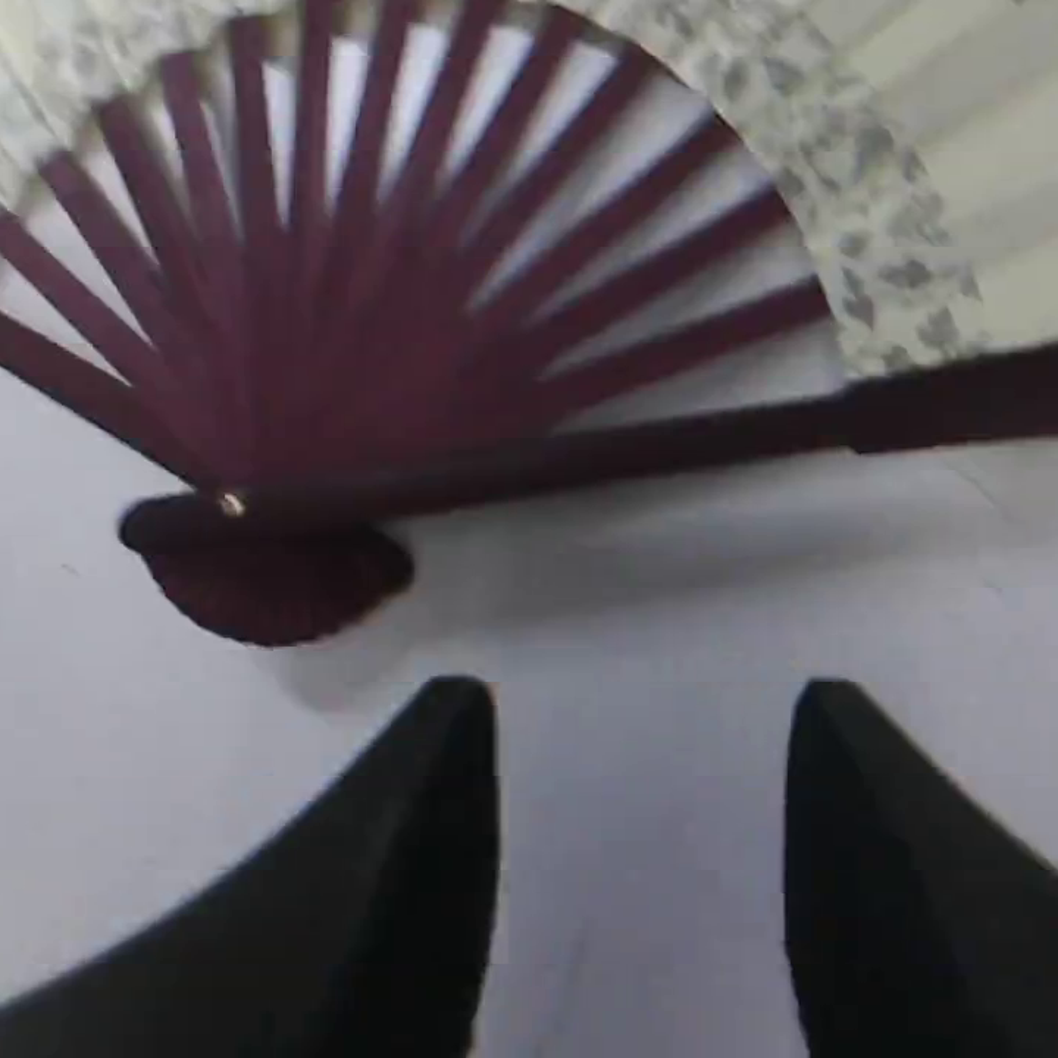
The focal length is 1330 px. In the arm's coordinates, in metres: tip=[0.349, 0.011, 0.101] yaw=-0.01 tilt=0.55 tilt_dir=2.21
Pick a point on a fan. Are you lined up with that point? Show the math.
Fan: at (354, 288)
Spot straight below the gripper: (873, 686)
Gap right in the picture ≈ -0.104 m
Gap up in the picture ≈ 0.077 m
Picture right, in the arm's axes = (cos(yaw), sin(yaw)) = (cos(-0.01), sin(-0.01)) = (1.000, -0.010)
Picture up, in the arm's axes = (-sin(yaw), cos(yaw)) = (0.010, 1.000)
Move = gap right * picture right + gap up * picture up = -0.104 * (1.000, -0.010) + 0.077 * (0.010, 1.000) = (-0.103, 0.078) m
Target = tip + move = (0.349, 0.011) + (-0.103, 0.078) = (0.246, 0.089) m
Distance to move = sqrt((-0.103)^2 + 0.078^2) = 0.129 m
Lined up (within 0.02 m)? 0.129 >= 0.02, so no
